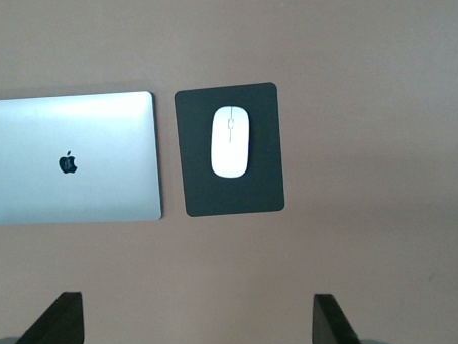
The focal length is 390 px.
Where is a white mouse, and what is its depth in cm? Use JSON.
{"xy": [231, 123], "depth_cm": 61.6}
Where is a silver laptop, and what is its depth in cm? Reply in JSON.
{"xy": [68, 158], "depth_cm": 64.9}
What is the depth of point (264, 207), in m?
0.649
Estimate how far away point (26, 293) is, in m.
0.698
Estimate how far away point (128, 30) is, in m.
0.620
